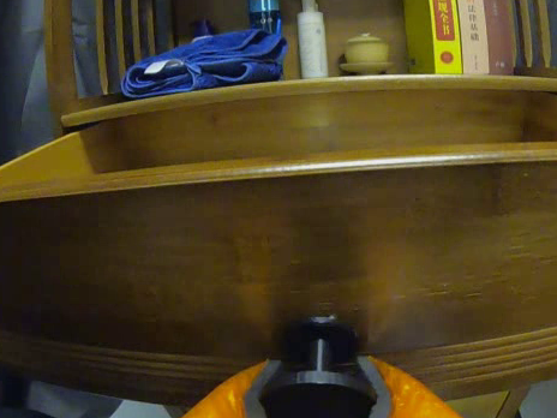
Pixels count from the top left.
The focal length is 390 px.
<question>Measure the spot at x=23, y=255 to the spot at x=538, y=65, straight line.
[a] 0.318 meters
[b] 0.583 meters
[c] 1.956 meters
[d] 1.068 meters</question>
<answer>[b] 0.583 meters</answer>
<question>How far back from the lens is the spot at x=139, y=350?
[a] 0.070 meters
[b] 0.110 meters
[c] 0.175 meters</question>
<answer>[c] 0.175 meters</answer>
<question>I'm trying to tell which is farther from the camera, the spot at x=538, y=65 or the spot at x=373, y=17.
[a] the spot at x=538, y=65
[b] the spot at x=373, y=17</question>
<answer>[b] the spot at x=373, y=17</answer>
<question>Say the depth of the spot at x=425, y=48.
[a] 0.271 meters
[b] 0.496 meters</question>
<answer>[b] 0.496 meters</answer>
